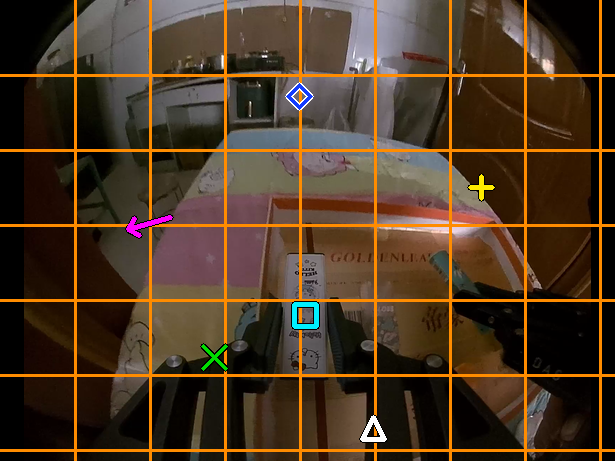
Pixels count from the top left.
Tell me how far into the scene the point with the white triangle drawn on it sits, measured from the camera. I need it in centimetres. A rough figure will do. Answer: ~4 cm
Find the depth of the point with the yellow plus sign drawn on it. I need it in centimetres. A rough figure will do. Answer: ~58 cm
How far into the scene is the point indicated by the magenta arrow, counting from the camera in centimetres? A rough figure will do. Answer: ~104 cm
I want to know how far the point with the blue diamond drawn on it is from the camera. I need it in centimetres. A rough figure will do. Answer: ~151 cm
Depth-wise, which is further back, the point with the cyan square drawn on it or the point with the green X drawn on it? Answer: the point with the cyan square drawn on it
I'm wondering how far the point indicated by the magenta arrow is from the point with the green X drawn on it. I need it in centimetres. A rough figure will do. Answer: ~147 cm
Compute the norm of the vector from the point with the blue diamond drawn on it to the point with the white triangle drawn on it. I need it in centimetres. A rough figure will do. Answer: ~198 cm
